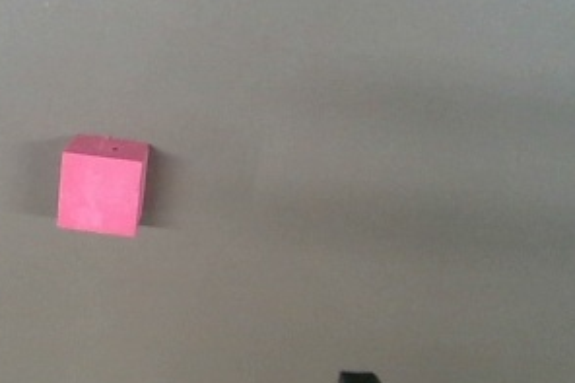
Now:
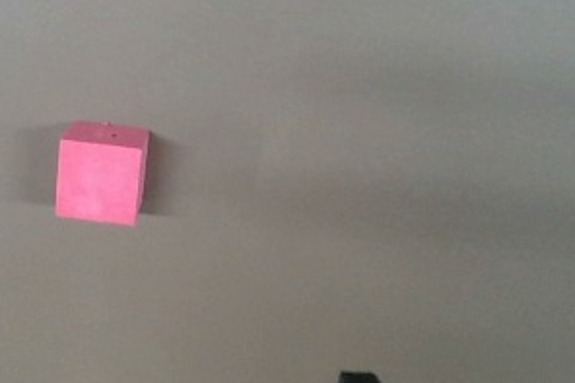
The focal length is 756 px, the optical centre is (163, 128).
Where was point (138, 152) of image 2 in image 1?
[139, 165]
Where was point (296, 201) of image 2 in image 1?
[292, 213]
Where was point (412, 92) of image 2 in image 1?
[406, 107]
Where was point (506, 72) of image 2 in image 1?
[496, 88]
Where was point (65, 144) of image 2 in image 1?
[67, 157]
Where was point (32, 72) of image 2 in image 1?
[34, 87]
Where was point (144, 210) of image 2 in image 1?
[144, 222]
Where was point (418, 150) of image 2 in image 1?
[412, 164]
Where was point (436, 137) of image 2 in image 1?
[429, 151]
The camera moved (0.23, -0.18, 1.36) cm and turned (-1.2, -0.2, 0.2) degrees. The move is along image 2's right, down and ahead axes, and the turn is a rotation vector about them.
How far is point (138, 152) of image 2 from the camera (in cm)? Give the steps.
In image 1: (139, 165)
Lens distortion: small
Without the rotation = (139, 165) rotated by (1.2, 0.2, -0.2) degrees = (142, 149)
Shift in x = 142 - 138 = 4 px, too small to triangulate
Estimated depth ≈ 53.7 cm
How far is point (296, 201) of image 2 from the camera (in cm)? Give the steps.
In image 1: (292, 213)
Lens distortion: small
Without the rotation = (292, 213) rotated by (1.2, 0.2, -0.2) degrees = (295, 197)
Shift in y = 197 - 201 = -4 px, too small to triangulate
Estimated depth ≈ 60.1 cm
